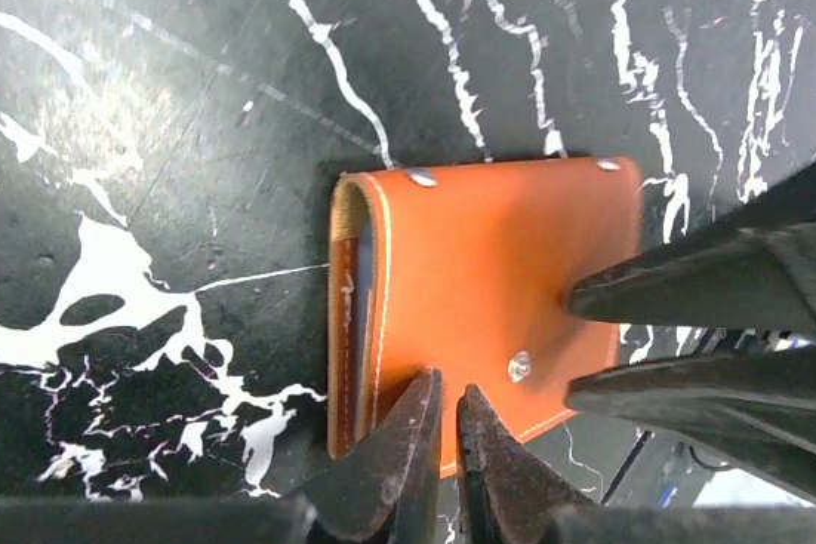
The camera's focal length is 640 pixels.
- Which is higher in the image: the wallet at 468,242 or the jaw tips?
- The wallet at 468,242 is higher in the image.
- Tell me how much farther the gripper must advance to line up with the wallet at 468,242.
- Still 1.0in.
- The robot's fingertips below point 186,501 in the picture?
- No.
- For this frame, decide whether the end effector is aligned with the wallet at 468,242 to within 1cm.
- no
